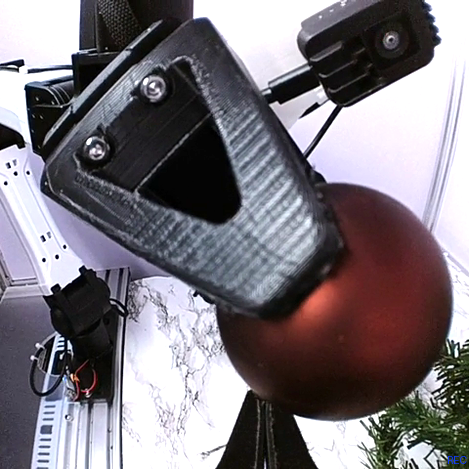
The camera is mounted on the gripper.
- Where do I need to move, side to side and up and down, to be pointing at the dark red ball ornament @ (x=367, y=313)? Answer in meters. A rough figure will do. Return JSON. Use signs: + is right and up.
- {"right_m": 0.01, "up_m": 0.06}
